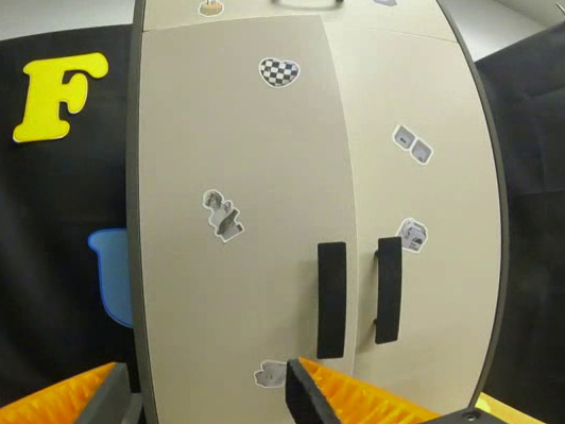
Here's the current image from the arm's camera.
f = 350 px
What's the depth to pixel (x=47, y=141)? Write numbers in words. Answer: Seventy-seven centimetres
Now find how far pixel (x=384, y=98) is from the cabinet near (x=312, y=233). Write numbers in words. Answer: Twenty-four centimetres
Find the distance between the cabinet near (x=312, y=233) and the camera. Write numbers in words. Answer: Thirty-eight centimetres
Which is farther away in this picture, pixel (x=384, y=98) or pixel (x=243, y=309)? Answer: Pixel (x=384, y=98)
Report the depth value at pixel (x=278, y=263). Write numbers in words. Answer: Thirty-eight centimetres
